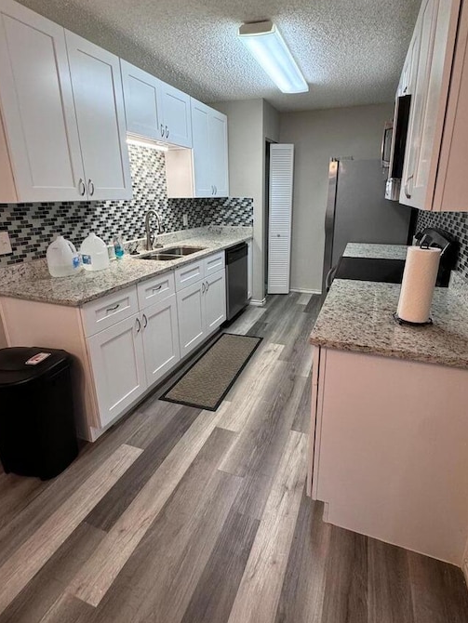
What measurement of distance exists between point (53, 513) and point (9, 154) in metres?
1.75

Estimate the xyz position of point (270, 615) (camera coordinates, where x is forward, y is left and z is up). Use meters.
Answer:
(1.24, -0.14, -1.08)

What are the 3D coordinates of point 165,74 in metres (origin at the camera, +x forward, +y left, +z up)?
(2.70, 0.61, 2.14)

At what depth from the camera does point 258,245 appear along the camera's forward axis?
4002 millimetres

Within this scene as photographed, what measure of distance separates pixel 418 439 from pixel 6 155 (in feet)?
7.39

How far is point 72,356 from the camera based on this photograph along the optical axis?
6.06ft

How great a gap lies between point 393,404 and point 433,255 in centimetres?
59

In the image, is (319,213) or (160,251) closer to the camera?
(160,251)

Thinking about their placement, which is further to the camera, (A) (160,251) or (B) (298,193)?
(B) (298,193)

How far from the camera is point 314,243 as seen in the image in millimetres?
4428

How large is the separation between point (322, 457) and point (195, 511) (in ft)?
2.22

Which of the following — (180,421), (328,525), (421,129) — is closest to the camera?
(421,129)

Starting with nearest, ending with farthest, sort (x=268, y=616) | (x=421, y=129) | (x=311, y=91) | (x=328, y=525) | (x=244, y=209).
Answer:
(x=421, y=129) → (x=268, y=616) → (x=328, y=525) → (x=311, y=91) → (x=244, y=209)

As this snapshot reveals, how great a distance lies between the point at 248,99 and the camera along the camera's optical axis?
3.44 meters

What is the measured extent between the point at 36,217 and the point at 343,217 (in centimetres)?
271

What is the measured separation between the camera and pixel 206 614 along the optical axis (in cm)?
125

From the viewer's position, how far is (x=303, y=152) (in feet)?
13.4

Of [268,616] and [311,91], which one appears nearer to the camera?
[268,616]

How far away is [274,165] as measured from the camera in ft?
13.4

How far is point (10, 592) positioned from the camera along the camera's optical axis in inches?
53.1

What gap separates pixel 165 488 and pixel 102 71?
2523 millimetres

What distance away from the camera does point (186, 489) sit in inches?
68.1

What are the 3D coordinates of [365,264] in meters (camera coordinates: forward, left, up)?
(2.37, -1.02, 0.37)
